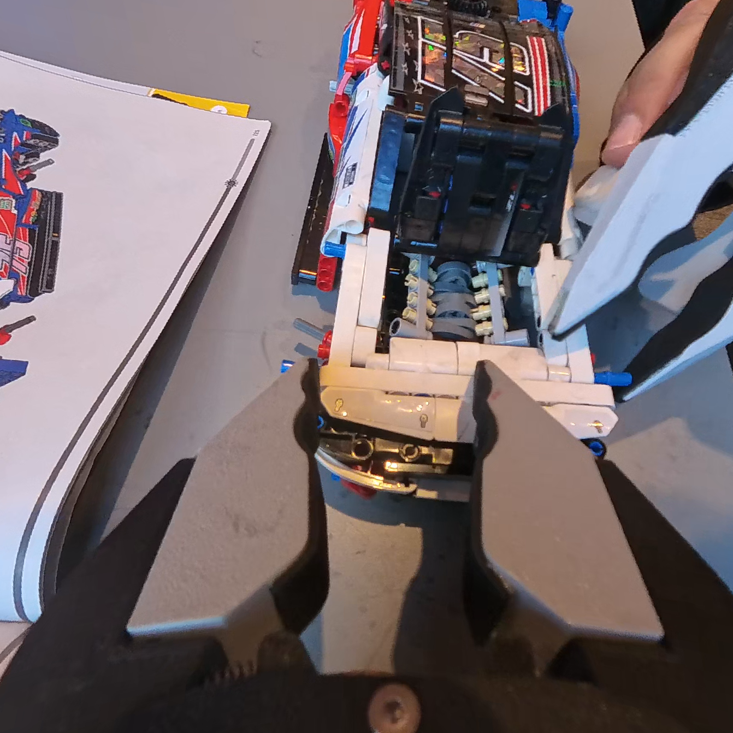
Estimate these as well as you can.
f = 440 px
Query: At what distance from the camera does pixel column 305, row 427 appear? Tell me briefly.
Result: Close to 0.10 metres.
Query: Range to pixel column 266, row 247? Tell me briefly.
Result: Estimated at 0.23 metres.
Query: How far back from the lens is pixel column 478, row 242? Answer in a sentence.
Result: Its depth is about 0.16 metres.
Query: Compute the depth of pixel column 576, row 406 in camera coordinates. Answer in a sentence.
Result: That's 0.14 metres.
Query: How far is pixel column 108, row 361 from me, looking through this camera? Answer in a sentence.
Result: I'd say 0.17 metres.
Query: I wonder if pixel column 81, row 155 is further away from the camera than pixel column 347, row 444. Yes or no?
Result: yes
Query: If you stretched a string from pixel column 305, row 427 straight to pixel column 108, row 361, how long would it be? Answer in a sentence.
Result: The distance is about 0.10 metres.
